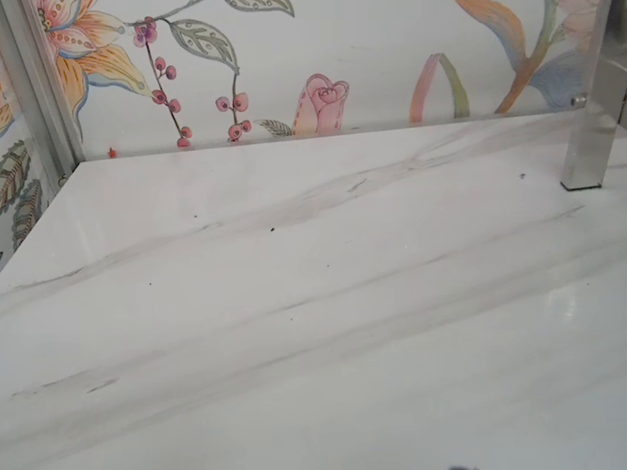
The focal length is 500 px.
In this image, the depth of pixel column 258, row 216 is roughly 37.8 cm.
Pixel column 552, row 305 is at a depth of 29.6 cm.
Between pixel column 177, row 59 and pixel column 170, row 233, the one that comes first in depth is pixel column 170, row 233.
